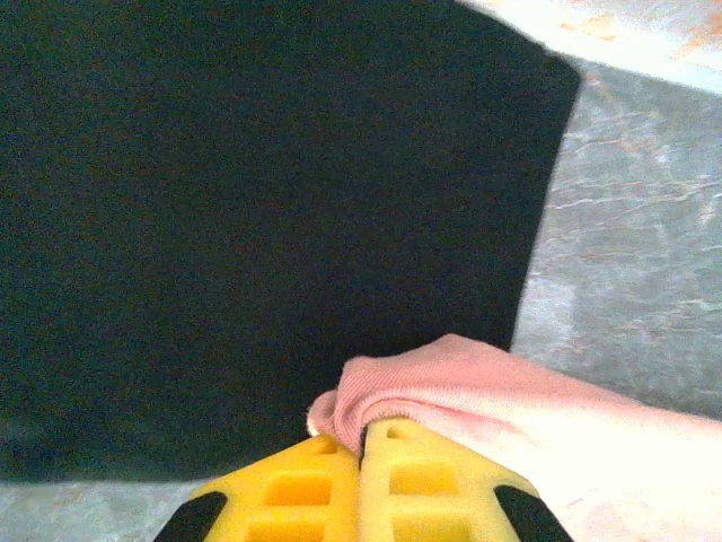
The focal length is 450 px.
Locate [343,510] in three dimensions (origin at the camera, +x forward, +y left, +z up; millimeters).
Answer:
(66, 2, -35)

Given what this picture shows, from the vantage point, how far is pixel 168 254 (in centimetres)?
15.2

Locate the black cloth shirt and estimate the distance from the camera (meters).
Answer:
(260, 226), 0.159 meters

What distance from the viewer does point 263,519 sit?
0.062 meters

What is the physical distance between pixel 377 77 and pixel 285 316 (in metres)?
0.094

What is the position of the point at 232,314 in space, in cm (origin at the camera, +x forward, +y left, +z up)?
(16.1, 4.5, -1.5)

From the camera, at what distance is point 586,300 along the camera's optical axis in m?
0.271

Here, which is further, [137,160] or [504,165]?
[504,165]

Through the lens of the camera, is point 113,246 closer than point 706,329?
Yes

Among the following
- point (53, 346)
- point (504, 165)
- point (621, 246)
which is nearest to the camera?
point (53, 346)

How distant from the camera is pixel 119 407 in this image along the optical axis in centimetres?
15.7

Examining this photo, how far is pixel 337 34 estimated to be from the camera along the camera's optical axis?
0.154 m

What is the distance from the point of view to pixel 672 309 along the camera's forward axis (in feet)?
0.931

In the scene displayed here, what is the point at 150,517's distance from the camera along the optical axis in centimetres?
21.3

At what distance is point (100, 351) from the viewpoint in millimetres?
151

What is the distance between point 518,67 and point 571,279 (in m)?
0.144

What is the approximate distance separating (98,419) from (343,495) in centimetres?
12.6

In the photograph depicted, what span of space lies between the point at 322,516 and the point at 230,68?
138 mm
